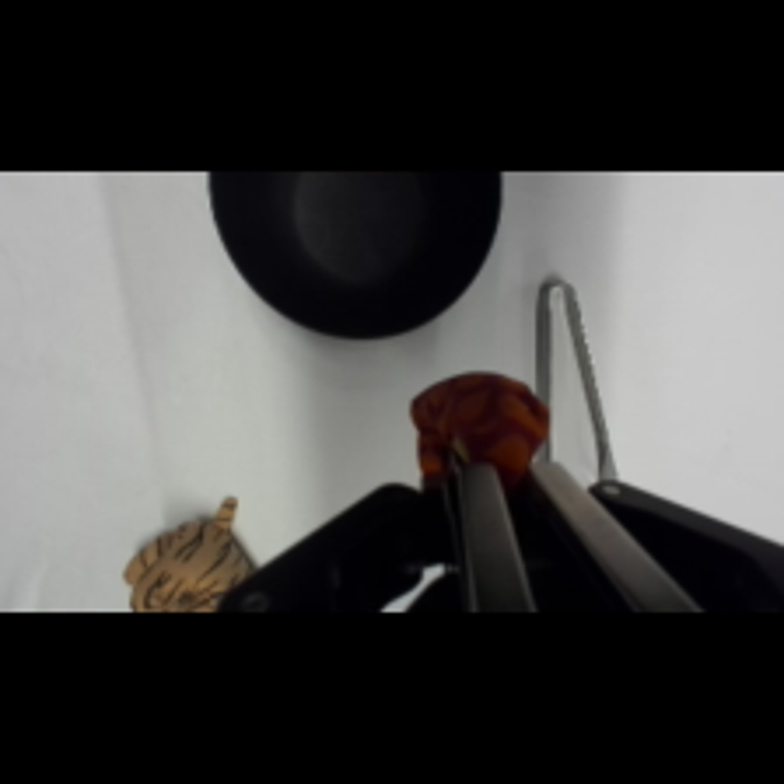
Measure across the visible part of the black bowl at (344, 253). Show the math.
Physical size ~ 16.1 cm
Opposite edges: (229, 255), (488, 255)
Size in pixels = 488 - 229 = 259 px
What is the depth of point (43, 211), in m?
0.301
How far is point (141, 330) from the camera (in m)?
0.323
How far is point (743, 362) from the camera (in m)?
0.361
